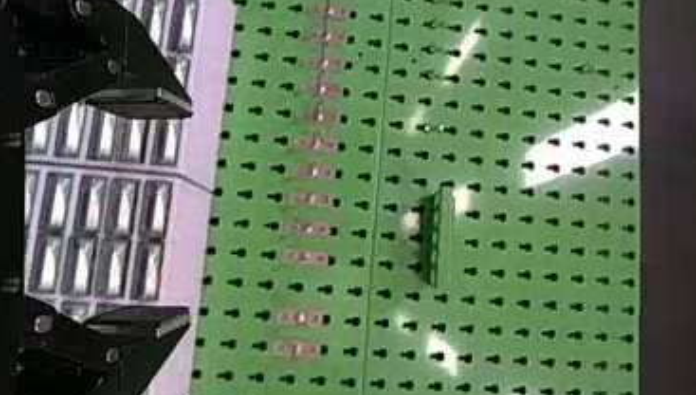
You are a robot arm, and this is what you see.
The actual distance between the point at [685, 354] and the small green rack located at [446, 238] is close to 60 centimeters.
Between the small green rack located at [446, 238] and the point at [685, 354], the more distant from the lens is the point at [685, 354].
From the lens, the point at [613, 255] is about 72 centimeters away.
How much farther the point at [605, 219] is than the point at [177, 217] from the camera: 18 centimeters.
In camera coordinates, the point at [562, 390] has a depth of 68 centimeters.
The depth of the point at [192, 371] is 66 centimeters.
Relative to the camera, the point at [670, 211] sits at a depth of 82 centimeters.
